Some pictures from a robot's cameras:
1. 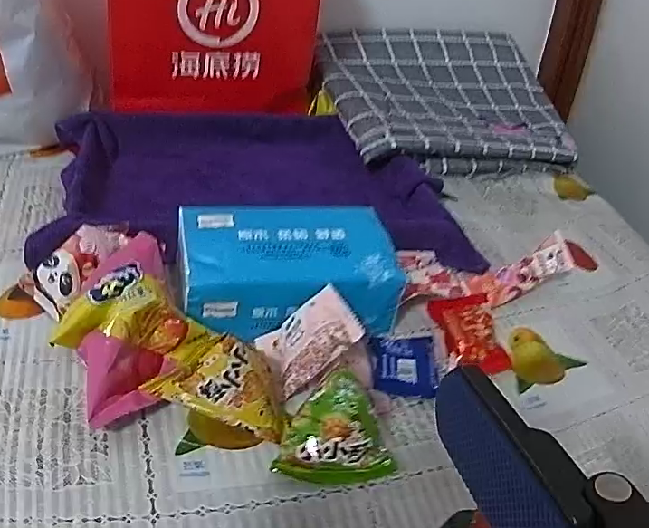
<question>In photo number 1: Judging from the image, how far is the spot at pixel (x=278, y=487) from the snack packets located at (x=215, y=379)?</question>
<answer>7.4 centimetres</answer>
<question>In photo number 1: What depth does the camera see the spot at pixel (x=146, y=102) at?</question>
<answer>55.9 centimetres</answer>
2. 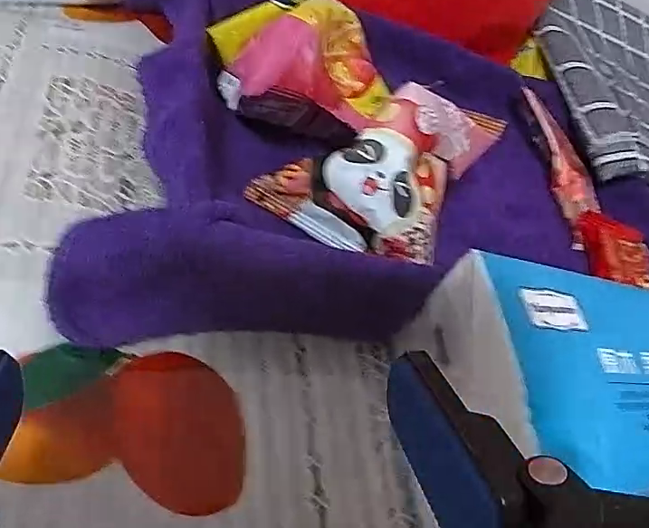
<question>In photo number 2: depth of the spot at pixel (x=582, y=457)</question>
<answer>13.7 centimetres</answer>
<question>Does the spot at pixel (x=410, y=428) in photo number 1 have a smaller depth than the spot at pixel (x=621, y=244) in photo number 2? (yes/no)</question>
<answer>No</answer>
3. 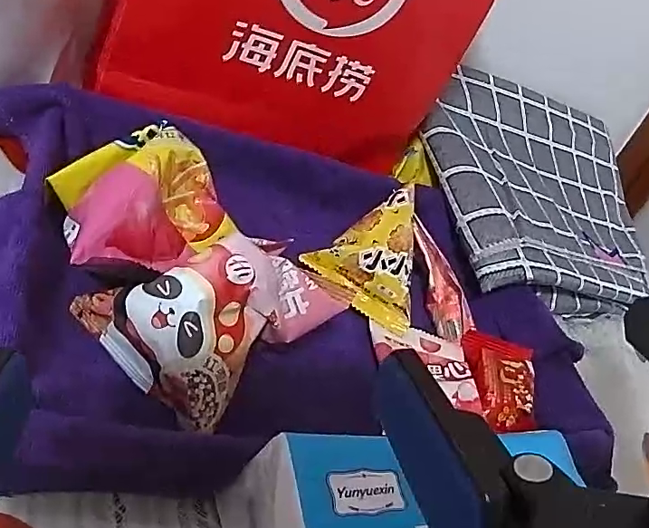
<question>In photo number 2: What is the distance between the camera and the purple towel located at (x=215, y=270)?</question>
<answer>15.9 centimetres</answer>
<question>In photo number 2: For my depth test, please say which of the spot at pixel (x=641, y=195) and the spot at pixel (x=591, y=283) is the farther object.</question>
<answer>The spot at pixel (x=641, y=195)</answer>
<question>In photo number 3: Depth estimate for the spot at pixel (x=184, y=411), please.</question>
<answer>19.5 centimetres</answer>
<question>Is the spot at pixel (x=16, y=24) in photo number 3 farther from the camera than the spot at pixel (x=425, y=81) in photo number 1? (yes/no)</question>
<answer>No</answer>
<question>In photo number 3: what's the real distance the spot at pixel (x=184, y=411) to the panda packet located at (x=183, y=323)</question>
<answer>3.3 centimetres</answer>
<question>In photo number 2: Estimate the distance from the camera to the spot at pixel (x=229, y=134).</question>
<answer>23.6 centimetres</answer>
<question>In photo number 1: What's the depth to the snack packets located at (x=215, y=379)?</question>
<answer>30.3 centimetres</answer>
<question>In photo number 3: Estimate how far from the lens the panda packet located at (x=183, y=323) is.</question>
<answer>19.3 centimetres</answer>
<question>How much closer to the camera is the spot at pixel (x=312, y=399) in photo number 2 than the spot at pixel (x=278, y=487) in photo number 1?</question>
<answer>12.1 centimetres</answer>
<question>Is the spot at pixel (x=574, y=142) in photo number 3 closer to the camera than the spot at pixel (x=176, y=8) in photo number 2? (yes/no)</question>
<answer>No</answer>
